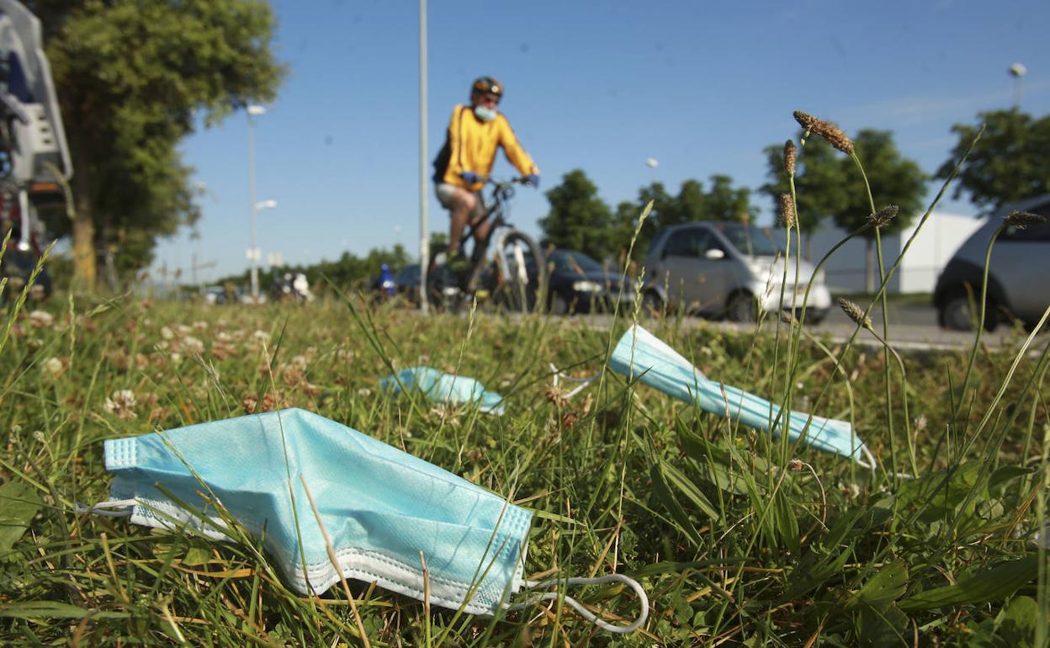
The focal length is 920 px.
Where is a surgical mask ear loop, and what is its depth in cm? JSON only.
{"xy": [584, 609], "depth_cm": 37.4}
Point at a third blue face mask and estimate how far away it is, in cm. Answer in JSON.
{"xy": [710, 395], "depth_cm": 47.1}
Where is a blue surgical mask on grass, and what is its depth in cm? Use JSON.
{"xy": [344, 501], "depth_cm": 39.5}
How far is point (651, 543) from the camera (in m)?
0.428
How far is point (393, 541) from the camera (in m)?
0.388
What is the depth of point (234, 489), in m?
0.391
